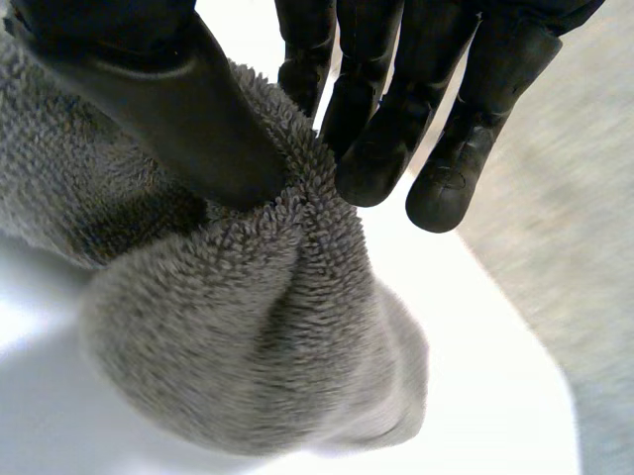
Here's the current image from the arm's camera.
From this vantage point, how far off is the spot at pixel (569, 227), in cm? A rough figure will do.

56 centimetres

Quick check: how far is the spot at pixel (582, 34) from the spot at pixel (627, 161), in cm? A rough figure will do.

18 centimetres

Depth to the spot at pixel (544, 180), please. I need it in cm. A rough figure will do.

56 centimetres

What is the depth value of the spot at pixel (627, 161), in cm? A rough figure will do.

51 centimetres

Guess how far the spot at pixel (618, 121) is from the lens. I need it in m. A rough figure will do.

0.50 metres

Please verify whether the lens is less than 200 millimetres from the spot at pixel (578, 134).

no

